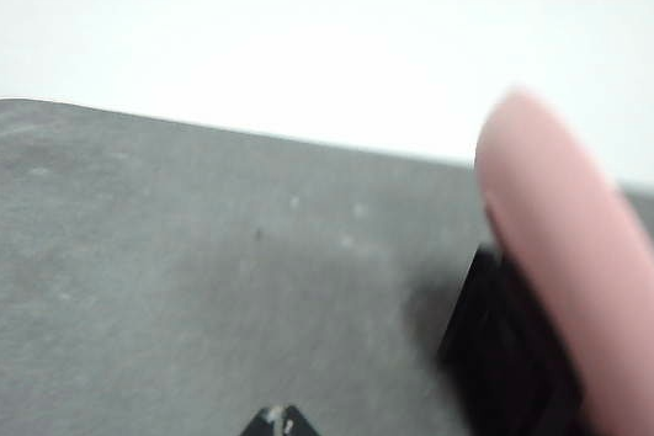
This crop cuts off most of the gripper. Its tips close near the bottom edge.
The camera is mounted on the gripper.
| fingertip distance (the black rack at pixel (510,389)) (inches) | 7.1 |
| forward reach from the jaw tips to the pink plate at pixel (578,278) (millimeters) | 78 |
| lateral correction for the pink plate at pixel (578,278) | right |
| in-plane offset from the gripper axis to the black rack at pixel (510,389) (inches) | 4.3 right, 2.6 down |
